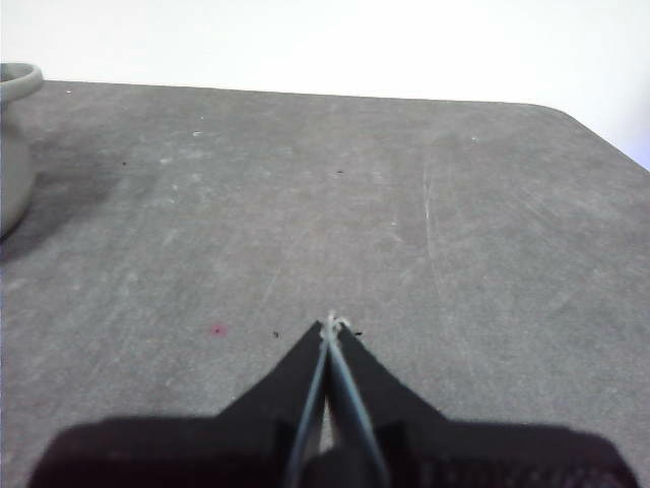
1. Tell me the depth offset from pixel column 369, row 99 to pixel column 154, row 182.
Depth difference is -27.3 centimeters.
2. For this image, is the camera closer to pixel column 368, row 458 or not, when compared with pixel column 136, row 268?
Yes.
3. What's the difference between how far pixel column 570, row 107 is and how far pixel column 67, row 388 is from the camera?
Pixel column 570, row 107 sits 49.8 centimeters further back.
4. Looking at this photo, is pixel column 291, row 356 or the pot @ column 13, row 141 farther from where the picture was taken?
That's the pot @ column 13, row 141.
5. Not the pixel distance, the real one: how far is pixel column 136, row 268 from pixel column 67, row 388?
That's roughly 10.5 centimeters.
